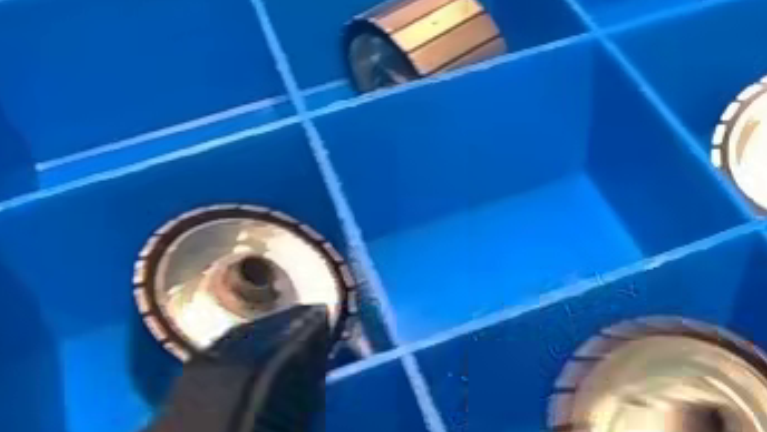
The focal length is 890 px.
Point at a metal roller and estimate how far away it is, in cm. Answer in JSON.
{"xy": [426, 32], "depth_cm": 16.9}
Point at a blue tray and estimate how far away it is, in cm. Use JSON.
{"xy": [560, 183], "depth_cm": 18.4}
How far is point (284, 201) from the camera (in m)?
0.15
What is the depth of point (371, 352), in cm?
14.3
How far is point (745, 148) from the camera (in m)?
0.16
